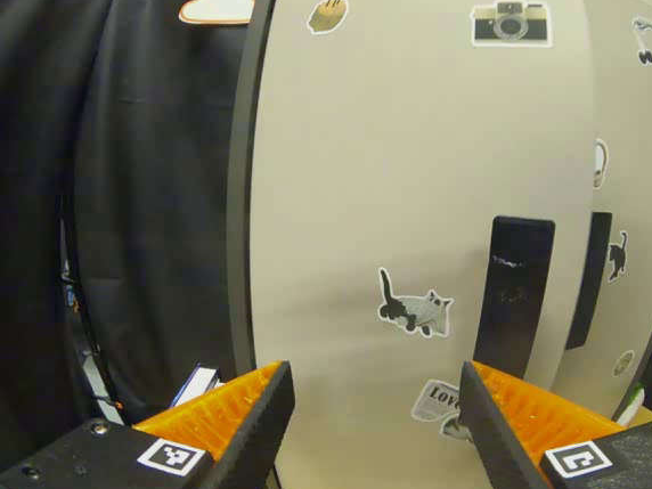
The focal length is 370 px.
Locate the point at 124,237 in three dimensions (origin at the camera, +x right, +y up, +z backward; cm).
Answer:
(-39.5, 0.5, -63.7)

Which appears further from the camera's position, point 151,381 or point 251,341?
point 151,381

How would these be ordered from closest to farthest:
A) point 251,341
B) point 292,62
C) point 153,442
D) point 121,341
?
point 153,442, point 292,62, point 251,341, point 121,341

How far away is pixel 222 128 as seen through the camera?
0.623 m

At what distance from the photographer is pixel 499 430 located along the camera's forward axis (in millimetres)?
88

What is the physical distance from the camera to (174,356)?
71.1 cm

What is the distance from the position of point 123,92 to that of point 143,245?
338mm

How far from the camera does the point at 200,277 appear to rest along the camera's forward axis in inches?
26.94

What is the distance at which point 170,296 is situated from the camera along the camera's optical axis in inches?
26.96

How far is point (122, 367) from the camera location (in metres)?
0.667

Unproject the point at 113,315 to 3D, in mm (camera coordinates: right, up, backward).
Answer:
(-437, -171, -643)

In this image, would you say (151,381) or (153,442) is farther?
(151,381)

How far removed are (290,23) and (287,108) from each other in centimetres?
8.9

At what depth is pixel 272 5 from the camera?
0.260 metres

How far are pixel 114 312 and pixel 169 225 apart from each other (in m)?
0.240

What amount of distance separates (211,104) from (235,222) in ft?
1.409

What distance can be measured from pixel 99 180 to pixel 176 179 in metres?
0.158

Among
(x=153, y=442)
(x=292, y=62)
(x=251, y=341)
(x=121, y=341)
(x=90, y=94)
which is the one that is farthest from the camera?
(x=121, y=341)

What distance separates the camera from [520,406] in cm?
10.1

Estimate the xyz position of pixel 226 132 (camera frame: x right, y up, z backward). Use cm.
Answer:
(-18.9, 22.7, -62.6)

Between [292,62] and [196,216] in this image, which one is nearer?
[292,62]

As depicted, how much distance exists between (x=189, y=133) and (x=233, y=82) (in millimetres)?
134

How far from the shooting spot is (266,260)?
11.44 inches
